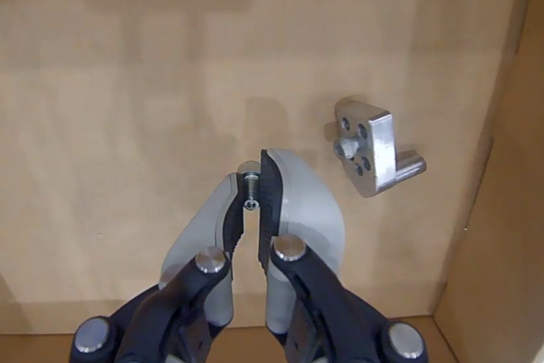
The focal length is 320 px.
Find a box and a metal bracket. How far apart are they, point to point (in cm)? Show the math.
Box: pixel (50, 47), depth ≈ 12.5 cm
Metal bracket: pixel (366, 149), depth ≈ 13.0 cm
Gap in the image plane ≈ 13.6 cm
Depth gap = 13.0 - 12.5 = 0.5 cm
Straight-line distance = sqrt(gap in the image plane^2 + depth gap^2) = sqrt(13.6^2 + 0.5^2) = 13.6 cm
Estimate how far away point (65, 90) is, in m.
0.13
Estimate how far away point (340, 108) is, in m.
0.14
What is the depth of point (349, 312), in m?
0.07
